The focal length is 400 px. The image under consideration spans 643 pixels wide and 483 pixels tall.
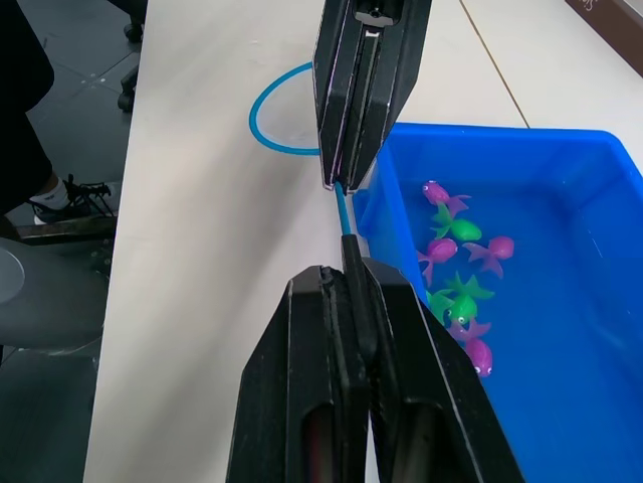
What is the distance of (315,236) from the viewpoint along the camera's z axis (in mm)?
289

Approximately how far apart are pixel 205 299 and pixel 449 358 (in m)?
0.22

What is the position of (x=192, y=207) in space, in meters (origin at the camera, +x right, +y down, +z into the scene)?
(-0.096, -0.023, 0.292)

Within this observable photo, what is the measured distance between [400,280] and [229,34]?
0.41 meters

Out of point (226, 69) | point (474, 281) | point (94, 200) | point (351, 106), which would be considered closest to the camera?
point (351, 106)

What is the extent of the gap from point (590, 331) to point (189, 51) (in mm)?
420

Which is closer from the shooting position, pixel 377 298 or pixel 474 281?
pixel 377 298

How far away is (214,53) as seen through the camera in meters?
0.39

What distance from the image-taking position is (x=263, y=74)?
37.6 cm

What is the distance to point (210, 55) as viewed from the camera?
0.38 meters

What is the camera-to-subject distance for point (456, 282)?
10.57 inches

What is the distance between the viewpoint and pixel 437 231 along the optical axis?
0.28 meters

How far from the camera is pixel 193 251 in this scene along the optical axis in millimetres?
274

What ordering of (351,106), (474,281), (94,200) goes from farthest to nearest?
(94,200) → (474,281) → (351,106)

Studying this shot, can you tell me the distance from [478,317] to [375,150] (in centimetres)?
19.0

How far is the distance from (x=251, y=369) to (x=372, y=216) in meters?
0.20

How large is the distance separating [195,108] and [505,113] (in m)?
0.30

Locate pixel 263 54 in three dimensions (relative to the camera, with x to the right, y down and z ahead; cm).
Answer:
(-5.8, -18.4, 39.2)

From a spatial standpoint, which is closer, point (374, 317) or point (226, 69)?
point (374, 317)

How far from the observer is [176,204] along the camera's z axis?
0.956 ft

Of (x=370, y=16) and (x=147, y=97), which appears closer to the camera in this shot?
(x=370, y=16)

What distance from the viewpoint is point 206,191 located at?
0.986ft

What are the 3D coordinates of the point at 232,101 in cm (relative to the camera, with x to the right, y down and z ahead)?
(-8.0, -12.4, 35.4)
